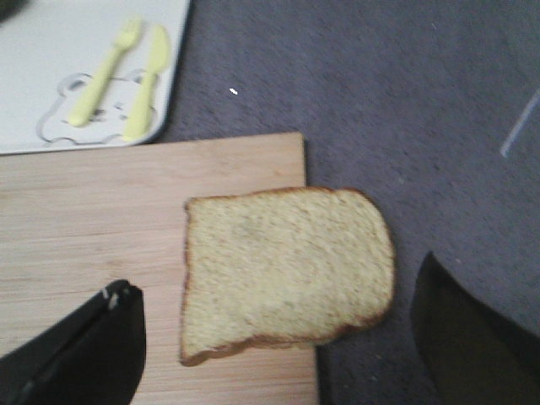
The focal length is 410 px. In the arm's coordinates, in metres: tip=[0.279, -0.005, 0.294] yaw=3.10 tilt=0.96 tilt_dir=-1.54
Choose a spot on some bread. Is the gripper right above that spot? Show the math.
Bread: pixel (289, 265)
Where the gripper would land: (307, 399)
Offset right in the image ≈ -0.005 m
Offset up in the image ≈ 0.079 m
Image right, in the arm's axes = (cos(yaw), sin(yaw)) = (cos(3.10), sin(3.10)) = (-0.999, 0.042)
Image up, in the arm's axes = (-sin(yaw), cos(yaw)) = (-0.042, -0.999)
Move = offset right · image right + offset up · image up = -0.005 · (-0.999, 0.042) + 0.079 · (-0.042, -0.999) = (0.002, -0.079) m
Target = tip + move = (0.279, -0.005) + (0.002, -0.079) = (0.281, -0.084) m
Length of the move = √(0.002² + (-0.079)²) = 0.079 m
Lined up (within 0.02 m)? 0.079 ≥ 0.02, so no
